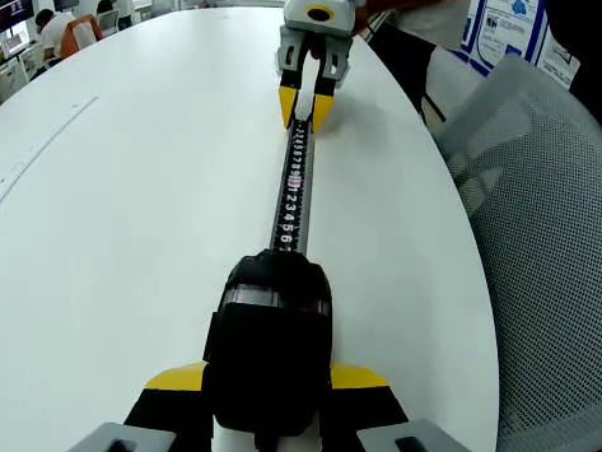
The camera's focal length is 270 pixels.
Which one's nearer, pixel (96, 296) or the case at (270, 336)?

The case at (270, 336).

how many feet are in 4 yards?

12 feet

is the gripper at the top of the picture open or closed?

closed, pinching something

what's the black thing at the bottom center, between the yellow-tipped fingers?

a tape measure

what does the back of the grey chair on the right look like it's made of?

mesh fabric

